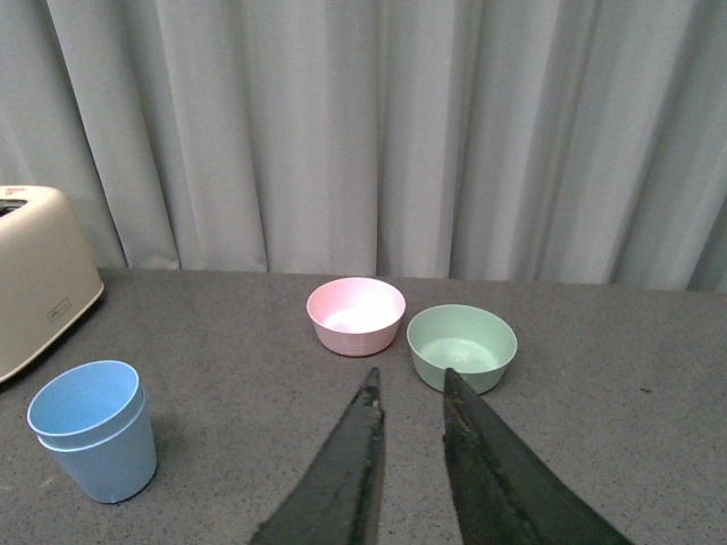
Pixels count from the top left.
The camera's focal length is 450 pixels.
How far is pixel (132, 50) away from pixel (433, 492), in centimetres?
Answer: It comes to 62.6 centimetres.
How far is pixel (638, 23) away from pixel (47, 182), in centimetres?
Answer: It comes to 80.5 centimetres.
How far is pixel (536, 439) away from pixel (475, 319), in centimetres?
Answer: It comes to 15.7 centimetres.
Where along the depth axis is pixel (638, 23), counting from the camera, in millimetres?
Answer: The depth is 532 millimetres.
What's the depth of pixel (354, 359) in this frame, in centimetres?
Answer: The depth is 53.9 centimetres.
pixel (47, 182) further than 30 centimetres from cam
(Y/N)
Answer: Y
